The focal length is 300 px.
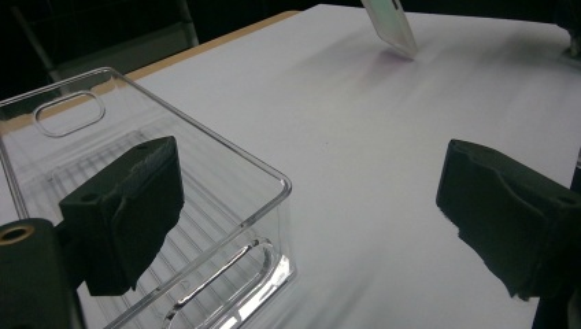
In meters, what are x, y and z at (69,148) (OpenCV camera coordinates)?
(-0.203, -0.015, 0.270)

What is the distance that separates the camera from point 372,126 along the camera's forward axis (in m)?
0.30

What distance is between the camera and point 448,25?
49.1cm

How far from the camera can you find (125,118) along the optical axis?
0.973 feet

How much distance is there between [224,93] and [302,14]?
354mm

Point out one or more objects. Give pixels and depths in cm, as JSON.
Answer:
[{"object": "phone case", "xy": [392, 25], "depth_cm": 37.6}]

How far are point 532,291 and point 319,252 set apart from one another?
13.6 centimetres

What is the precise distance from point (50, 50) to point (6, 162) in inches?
65.18

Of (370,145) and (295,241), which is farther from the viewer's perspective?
(370,145)

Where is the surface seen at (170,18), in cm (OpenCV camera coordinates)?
(-75.9, -92.6, 187.0)

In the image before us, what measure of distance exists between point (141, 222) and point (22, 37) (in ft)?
5.64

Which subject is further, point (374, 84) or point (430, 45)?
point (430, 45)

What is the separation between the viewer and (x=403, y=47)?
39.6 cm

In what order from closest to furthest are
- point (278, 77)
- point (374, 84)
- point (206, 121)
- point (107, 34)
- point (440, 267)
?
point (440, 267), point (206, 121), point (374, 84), point (278, 77), point (107, 34)

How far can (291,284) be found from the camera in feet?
0.59

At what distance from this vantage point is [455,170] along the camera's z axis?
88mm

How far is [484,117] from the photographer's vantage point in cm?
29.4

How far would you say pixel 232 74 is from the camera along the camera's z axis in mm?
425
